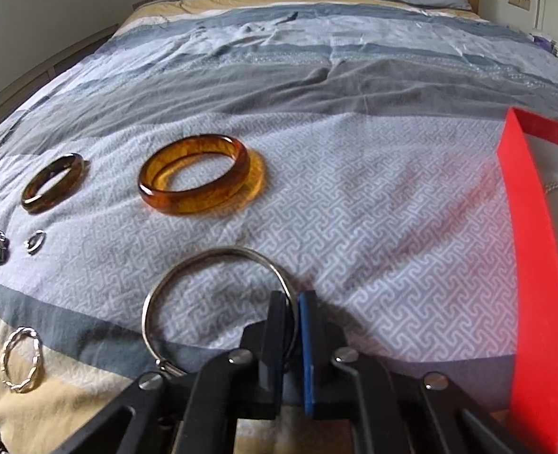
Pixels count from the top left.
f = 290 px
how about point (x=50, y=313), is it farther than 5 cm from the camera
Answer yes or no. yes
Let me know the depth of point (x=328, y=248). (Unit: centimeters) about 13.2 cm
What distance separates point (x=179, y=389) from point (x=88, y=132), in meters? about 0.315 m
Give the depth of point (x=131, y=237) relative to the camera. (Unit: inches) about 5.9 in
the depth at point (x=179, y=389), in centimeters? about 6.8 cm
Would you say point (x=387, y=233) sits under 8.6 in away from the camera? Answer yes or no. yes
